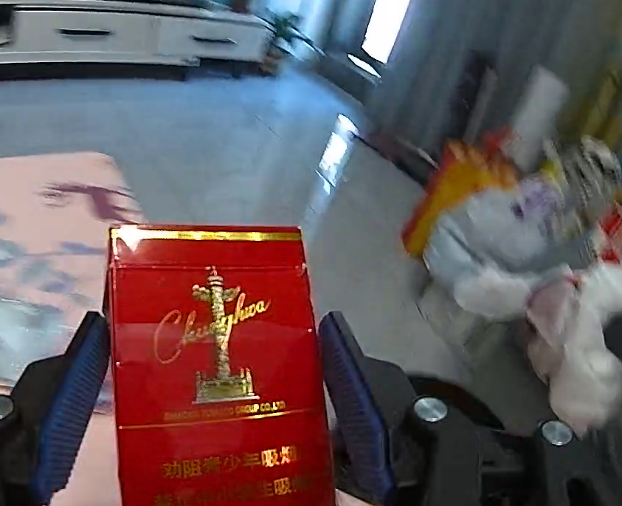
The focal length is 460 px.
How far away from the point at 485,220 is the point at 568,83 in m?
1.083

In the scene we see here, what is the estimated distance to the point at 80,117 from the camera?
1384 millimetres

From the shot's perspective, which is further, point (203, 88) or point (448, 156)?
point (203, 88)

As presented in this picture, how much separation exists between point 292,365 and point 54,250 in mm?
349

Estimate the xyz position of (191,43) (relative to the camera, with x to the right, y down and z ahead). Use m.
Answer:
(-0.512, -0.940, 1.838)

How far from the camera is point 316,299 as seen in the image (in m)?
1.106

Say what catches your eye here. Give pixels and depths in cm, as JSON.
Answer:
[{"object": "red Chunghwa cigarette box", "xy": [218, 383], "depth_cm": 10.5}]

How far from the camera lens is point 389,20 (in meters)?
2.543

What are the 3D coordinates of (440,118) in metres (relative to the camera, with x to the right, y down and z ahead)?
(0.650, -0.628, 2.090)

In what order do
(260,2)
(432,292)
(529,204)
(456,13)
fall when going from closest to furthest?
(529,204)
(432,292)
(456,13)
(260,2)

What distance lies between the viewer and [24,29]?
131.8 centimetres

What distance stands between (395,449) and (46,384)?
2.57 inches

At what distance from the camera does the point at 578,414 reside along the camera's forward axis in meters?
0.176

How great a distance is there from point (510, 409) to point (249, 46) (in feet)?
6.392

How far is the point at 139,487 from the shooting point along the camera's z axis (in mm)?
89

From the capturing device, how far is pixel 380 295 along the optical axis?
1205 mm

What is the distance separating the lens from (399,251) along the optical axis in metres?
1.423

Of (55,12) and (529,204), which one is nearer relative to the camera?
(529,204)
